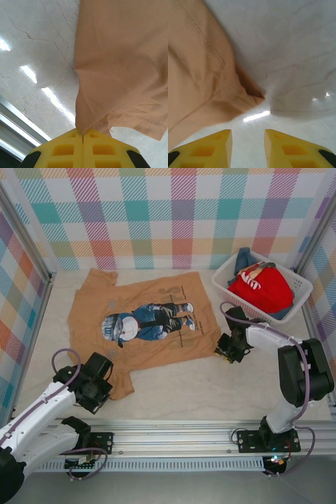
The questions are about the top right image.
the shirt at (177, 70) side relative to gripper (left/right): Left
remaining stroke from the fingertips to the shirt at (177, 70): 1.3 in
